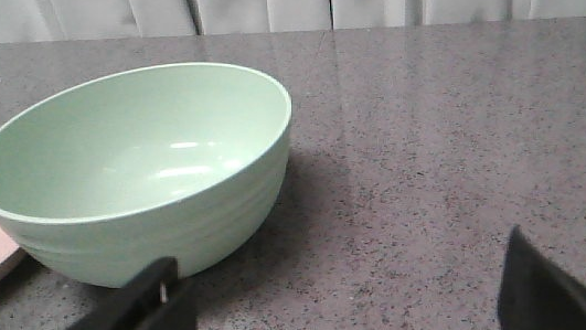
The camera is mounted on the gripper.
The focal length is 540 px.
Lateral shift needed to align the end effector with the bowl @ <134, 167>? Answer in meters. Just the number. Use signs: + is right.
-0.166
Along the gripper's forward direction, how far do the fingertips have left to the bowl @ <134, 167>? Answer in meters. Just the number.
0.306
